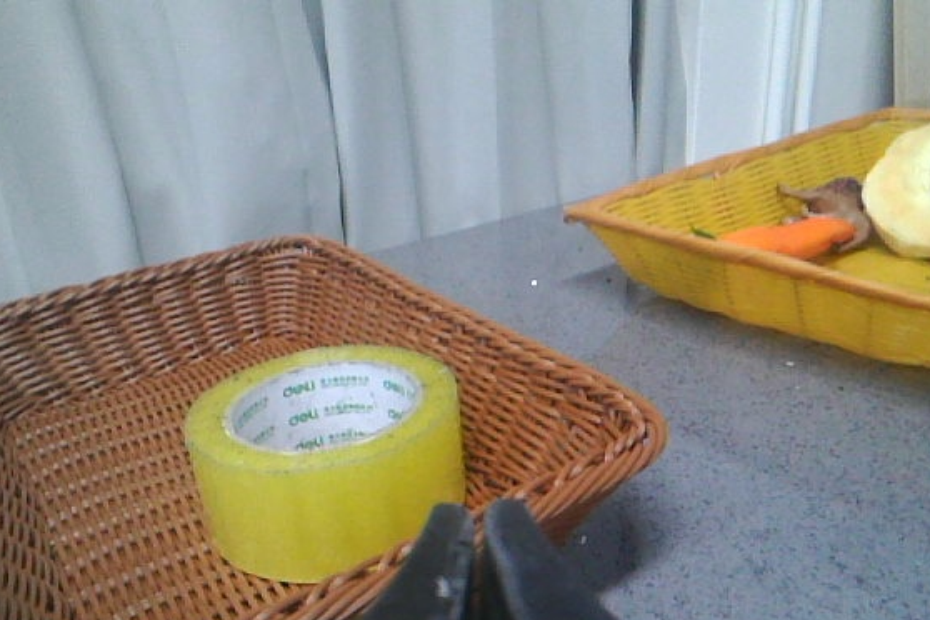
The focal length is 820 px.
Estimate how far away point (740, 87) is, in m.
0.921
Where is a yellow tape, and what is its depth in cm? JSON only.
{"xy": [290, 425], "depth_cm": 36.6}
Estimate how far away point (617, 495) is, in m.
0.376
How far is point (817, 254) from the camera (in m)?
0.578
